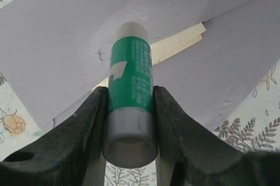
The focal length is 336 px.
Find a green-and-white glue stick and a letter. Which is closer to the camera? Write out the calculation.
Green-and-white glue stick: at (129, 65), depth ≈ 14.1 cm
Letter: at (182, 39), depth ≈ 24.7 cm
Depths: 14.1 < 24.7
Answer: green-and-white glue stick
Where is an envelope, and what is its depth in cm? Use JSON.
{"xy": [64, 28], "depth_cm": 25.4}
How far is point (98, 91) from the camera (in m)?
0.13
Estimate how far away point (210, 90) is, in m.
0.26
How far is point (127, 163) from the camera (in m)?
0.12
